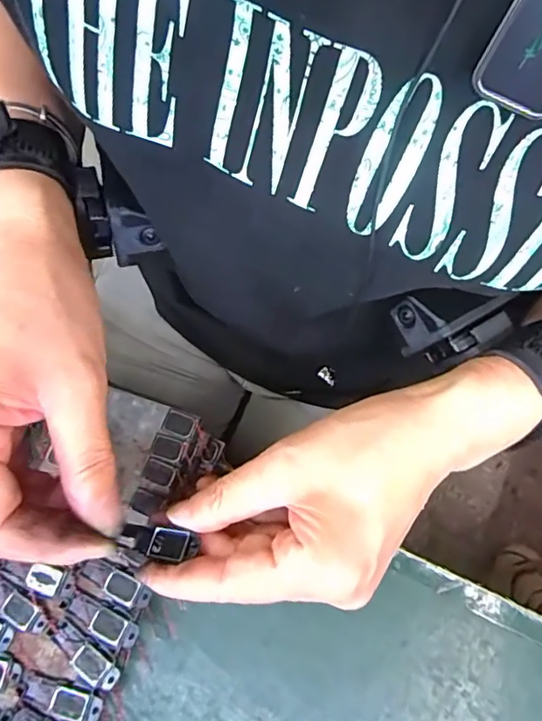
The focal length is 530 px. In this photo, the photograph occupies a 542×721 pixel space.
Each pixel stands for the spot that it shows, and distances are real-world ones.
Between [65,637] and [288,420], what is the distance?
23.8 cm

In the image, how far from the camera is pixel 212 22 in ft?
0.56

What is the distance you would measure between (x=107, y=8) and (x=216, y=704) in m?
0.30

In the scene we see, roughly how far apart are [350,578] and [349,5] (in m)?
0.19

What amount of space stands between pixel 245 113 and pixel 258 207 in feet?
0.12

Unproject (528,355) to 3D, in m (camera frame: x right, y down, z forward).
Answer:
(0.115, -0.002, 0.234)

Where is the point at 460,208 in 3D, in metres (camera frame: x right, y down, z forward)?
(0.066, -0.053, 0.184)

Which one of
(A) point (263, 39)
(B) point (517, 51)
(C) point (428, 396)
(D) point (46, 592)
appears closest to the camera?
(B) point (517, 51)

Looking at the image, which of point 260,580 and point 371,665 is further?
point 371,665

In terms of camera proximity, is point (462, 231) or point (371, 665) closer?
point (462, 231)

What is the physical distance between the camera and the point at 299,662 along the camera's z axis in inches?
10.56

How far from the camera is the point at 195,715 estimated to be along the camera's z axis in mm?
262

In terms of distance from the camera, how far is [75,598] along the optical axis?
25.6 cm

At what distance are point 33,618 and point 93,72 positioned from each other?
0.798 feet

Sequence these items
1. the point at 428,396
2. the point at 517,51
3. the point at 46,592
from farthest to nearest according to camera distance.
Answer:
the point at 46,592 > the point at 428,396 > the point at 517,51

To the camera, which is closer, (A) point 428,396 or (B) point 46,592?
(A) point 428,396

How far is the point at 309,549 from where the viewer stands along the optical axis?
0.20 metres

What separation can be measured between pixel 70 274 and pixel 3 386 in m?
0.05

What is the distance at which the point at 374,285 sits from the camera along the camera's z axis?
0.23 m

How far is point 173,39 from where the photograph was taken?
178 mm

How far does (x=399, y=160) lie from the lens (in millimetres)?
183

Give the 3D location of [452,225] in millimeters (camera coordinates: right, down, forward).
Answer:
(65, -49, 189)

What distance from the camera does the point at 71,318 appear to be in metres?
0.21
